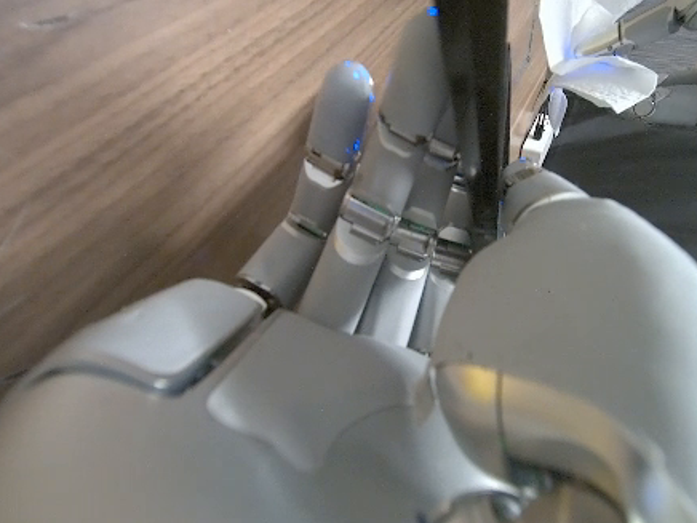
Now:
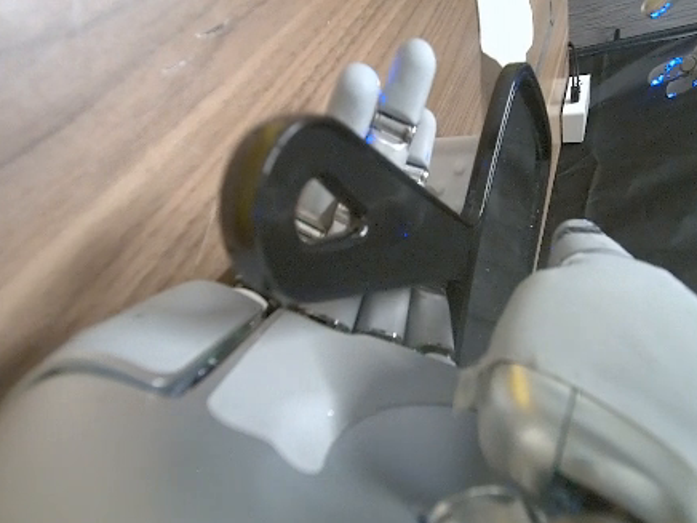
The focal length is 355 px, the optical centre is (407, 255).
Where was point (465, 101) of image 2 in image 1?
hidden
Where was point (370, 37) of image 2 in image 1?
[286, 51]
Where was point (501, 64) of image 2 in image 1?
hidden
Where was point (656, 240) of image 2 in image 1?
hidden
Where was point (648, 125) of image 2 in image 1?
[595, 180]
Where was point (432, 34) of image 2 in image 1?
[372, 57]
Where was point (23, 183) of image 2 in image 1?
out of view
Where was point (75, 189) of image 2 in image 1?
out of view
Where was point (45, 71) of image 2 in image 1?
out of view
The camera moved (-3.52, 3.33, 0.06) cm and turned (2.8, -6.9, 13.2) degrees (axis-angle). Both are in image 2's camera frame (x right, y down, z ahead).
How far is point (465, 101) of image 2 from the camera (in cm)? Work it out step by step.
In image 1: hidden, so can't triangulate
Estimated depth ≈ 28.7 cm
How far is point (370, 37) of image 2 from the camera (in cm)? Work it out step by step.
In image 1: (286, 51)
Lens distortion: small, but non-square pixels can throw off triangulation
Estimated depth ≈ 17.6 cm
